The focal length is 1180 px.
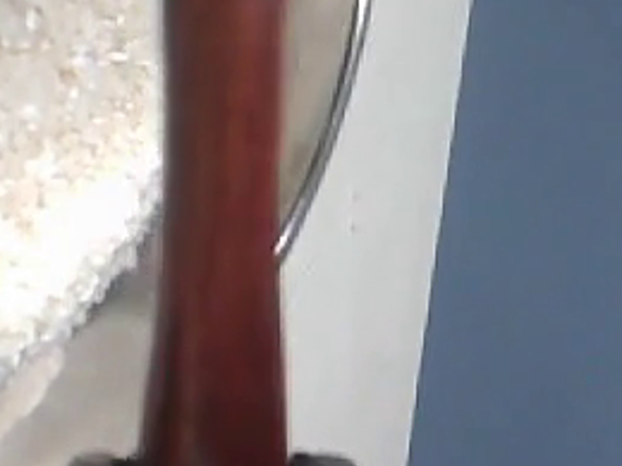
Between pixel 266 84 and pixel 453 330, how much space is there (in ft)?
2.49

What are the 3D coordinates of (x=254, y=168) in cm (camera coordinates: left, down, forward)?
(0.5, -0.5, 9.9)

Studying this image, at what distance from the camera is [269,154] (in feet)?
0.33

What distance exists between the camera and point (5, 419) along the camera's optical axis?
0.585ft

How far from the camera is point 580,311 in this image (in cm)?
77.3

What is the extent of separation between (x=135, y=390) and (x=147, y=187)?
0.03 m

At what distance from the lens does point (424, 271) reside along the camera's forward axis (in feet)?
1.46

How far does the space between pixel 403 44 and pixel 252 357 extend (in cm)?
26.2

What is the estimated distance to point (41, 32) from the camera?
0.545ft

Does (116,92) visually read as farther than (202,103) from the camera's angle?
Yes

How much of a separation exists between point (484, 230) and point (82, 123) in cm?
62.4

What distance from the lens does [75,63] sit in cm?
17.3

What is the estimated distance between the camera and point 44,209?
0.17m

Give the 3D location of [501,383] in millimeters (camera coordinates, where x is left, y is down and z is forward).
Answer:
(-133, 106, 845)

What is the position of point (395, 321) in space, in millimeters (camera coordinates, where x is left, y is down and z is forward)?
(-31, 33, 437)

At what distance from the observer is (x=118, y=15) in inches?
6.90

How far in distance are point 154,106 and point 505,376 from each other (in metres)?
0.68

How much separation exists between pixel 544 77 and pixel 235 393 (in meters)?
0.62

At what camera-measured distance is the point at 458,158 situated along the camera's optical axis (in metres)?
0.76

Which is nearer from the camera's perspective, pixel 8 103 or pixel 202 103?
pixel 202 103
